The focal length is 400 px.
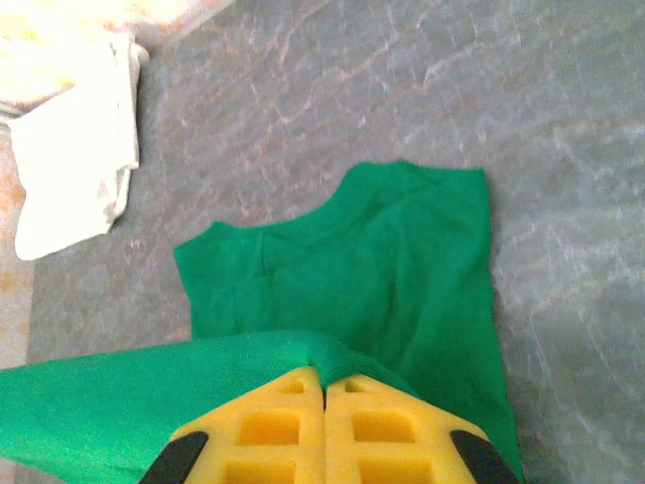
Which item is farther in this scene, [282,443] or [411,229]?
[411,229]

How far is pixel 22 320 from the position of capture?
24.08 inches

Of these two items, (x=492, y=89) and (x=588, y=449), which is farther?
(x=492, y=89)

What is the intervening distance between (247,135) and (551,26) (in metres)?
0.23

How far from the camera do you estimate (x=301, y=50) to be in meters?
0.31

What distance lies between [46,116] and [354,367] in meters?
0.67

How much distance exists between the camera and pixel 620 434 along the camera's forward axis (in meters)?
0.17

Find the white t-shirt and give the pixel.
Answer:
(71,151)

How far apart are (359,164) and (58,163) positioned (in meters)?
0.49

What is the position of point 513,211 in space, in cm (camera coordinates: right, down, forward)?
(9.7, -1.4, 20.4)

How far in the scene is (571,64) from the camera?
0.20 metres

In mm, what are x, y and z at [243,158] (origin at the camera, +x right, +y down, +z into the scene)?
(-71, -68, 336)

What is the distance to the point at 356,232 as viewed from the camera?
25.2 cm

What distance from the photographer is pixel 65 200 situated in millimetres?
512

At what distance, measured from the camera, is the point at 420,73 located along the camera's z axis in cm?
24.6

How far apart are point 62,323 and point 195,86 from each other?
35.7cm

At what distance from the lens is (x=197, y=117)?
1.264 feet

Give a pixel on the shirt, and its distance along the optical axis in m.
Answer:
(393, 262), 0.234 m

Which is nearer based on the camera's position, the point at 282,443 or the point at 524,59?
the point at 282,443
